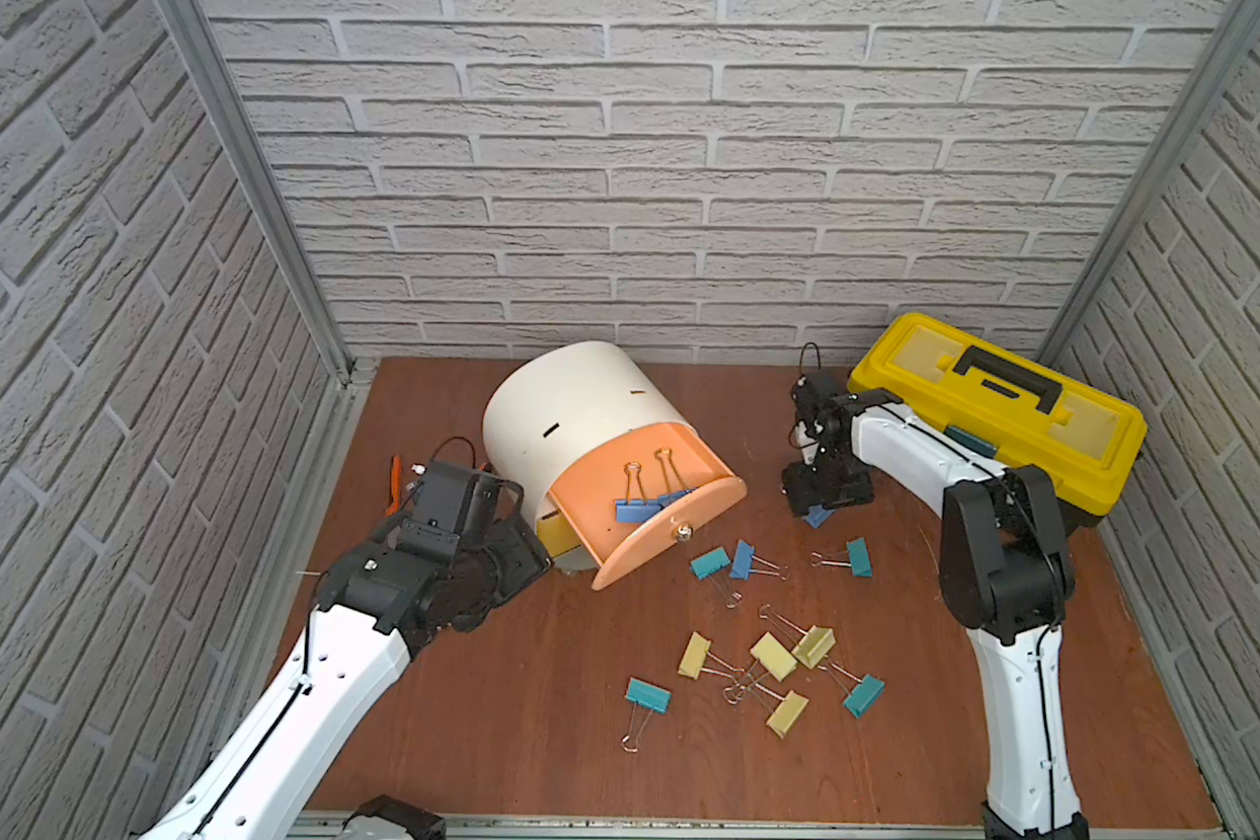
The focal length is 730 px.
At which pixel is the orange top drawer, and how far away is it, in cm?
(587, 499), 84.3 cm
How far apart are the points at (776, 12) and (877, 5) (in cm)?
11.5
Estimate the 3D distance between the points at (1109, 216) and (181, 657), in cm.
134.2
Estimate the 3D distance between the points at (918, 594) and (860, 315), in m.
0.47
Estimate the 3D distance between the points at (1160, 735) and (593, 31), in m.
1.06
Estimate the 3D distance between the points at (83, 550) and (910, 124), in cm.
104.6
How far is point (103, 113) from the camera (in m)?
0.72
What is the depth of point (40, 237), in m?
0.65
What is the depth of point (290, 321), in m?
1.11
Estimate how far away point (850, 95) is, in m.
0.92
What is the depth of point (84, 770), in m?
0.71
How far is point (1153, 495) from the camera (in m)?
1.00
